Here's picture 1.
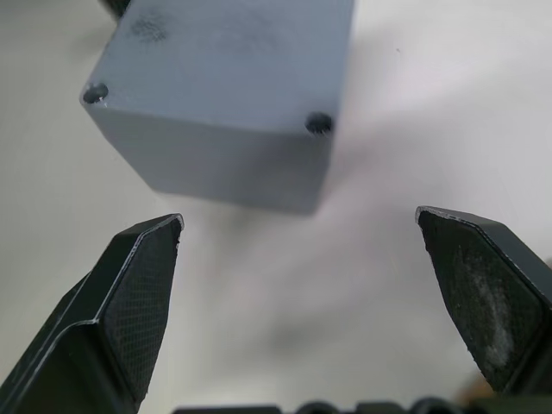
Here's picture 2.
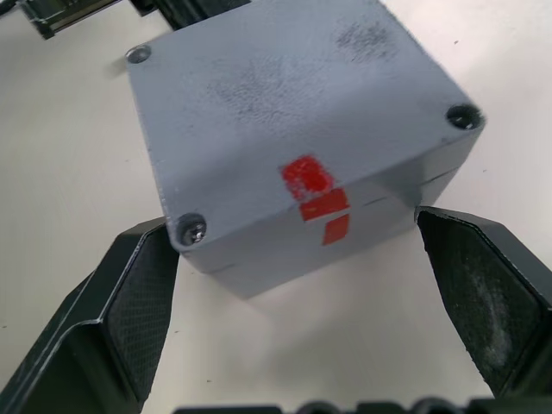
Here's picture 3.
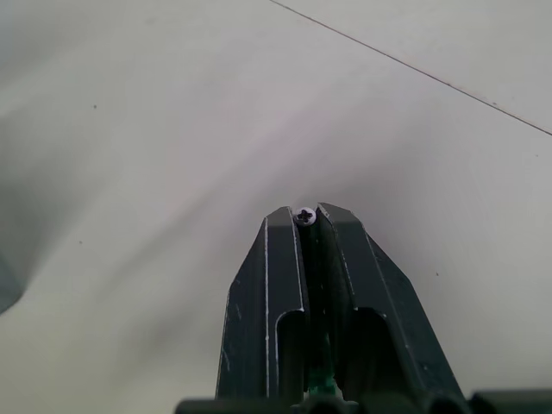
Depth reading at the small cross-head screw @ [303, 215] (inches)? 3.6 inches
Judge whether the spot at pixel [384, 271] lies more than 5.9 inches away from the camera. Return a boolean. false
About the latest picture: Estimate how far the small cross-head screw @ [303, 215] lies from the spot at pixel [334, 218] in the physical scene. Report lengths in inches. 0.5 inches
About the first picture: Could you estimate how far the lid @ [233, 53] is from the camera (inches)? 4.2 inches
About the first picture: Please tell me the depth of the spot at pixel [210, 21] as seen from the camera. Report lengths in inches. 4.3 inches
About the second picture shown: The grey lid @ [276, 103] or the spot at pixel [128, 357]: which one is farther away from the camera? the grey lid @ [276, 103]
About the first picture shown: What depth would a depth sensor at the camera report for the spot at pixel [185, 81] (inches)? 4.0 inches
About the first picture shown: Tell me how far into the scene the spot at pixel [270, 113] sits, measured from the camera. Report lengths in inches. 3.9 inches
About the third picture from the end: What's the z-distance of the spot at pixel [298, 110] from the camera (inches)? 3.9 inches
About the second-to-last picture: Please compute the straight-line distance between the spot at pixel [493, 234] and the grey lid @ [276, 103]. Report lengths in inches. 2.3 inches
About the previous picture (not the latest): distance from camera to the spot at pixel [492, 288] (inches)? 2.7 inches
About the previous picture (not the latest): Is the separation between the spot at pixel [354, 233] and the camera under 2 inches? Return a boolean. false
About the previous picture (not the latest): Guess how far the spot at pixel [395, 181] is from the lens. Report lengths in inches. 3.3 inches
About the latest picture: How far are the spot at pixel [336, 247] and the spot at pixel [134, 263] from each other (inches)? 3.3 inches
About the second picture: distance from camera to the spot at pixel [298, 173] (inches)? 3.1 inches
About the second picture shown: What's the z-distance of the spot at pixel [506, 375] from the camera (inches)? 2.6 inches
